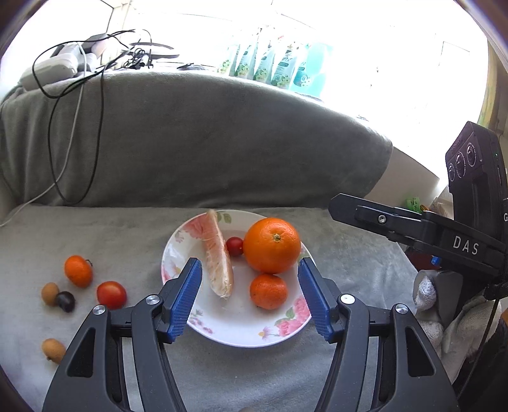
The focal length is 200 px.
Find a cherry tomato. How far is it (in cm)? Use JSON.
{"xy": [234, 246], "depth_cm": 23.3}
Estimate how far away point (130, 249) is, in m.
0.207
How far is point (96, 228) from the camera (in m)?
0.208
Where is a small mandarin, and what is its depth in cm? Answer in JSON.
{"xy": [268, 292], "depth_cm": 18.4}
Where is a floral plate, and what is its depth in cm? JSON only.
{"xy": [178, 254], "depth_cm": 20.0}
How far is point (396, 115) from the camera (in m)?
1.151
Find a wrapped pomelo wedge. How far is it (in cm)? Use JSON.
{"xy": [219, 257], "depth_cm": 19.7}
